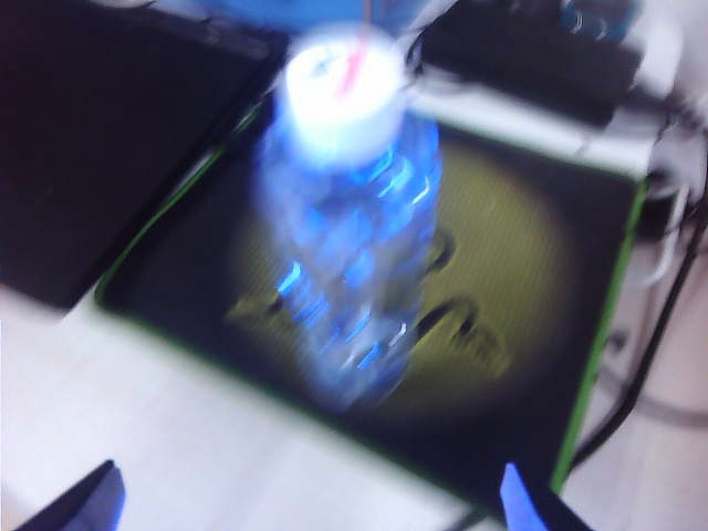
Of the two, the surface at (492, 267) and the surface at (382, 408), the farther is the surface at (492, 267).
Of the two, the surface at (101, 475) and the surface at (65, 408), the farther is the surface at (65, 408).
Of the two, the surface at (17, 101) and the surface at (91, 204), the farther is the surface at (17, 101).
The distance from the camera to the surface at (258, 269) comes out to 12.5 inches.
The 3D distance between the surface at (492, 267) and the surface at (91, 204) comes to 10.1 inches.
